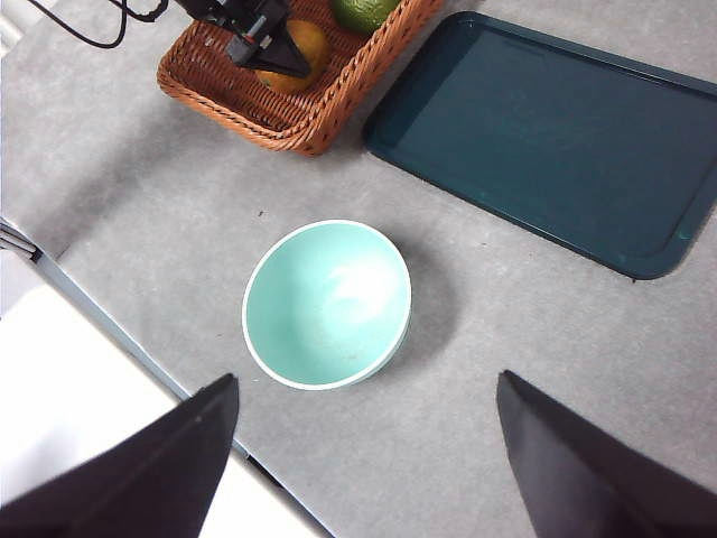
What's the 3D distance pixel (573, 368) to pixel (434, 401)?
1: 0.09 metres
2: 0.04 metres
1
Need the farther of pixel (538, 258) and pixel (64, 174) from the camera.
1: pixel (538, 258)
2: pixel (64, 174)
2
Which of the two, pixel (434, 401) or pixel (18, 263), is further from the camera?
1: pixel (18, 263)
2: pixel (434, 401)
1
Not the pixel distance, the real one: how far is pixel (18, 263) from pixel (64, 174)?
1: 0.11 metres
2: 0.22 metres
1
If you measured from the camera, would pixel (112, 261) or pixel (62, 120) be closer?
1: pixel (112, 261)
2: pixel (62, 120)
1
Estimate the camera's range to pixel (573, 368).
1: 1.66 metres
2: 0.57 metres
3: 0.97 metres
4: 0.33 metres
4
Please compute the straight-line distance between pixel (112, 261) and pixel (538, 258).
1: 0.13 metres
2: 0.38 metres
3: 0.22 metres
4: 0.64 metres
2
